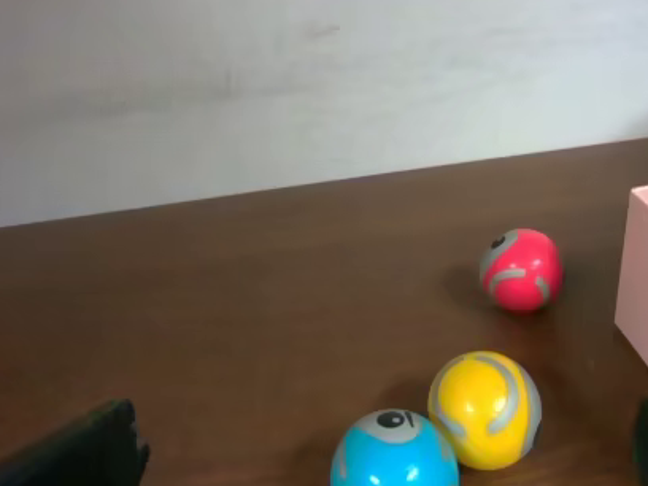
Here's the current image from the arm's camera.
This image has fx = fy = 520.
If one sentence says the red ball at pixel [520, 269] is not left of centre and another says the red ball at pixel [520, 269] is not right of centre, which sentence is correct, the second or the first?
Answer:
the first
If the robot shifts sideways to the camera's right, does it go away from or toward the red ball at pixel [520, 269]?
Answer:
toward
